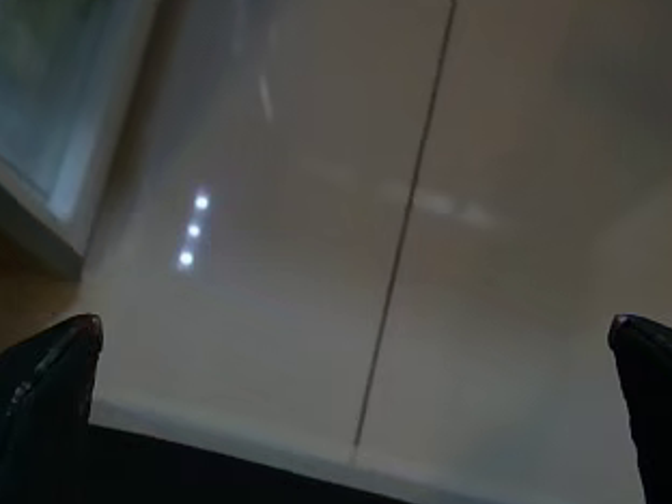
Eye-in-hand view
Relative to the camera, the spot at (46, 134) sits at a depth of 62.3 centimeters.
Relative to the camera, the spot at (80, 220) sits at a depth of 68.2 centimeters.
Relative to the camera, the spot at (149, 102) sits at a depth of 73.9 centimeters.
Relative to the camera, the spot at (74, 390) sits at a depth of 9.5 centimeters.
Relative to the camera, the spot at (636, 434) sits at a depth of 10.5 centimeters.
